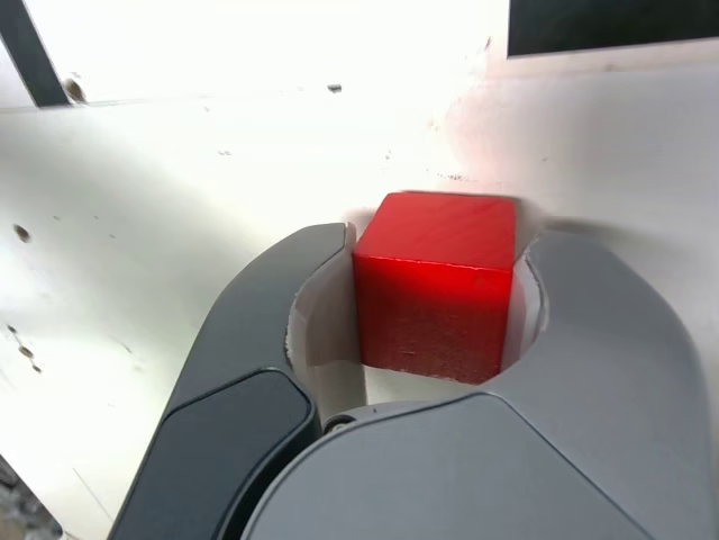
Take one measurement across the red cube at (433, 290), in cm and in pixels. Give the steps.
True span ≈ 5.8 cm
Edge pixels: (419, 374), (451, 193)
Apparent span = √((451 − 419)² + (374 − 193)²) = 184 px
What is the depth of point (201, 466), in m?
0.062
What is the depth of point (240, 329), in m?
0.085
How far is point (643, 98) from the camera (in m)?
0.116
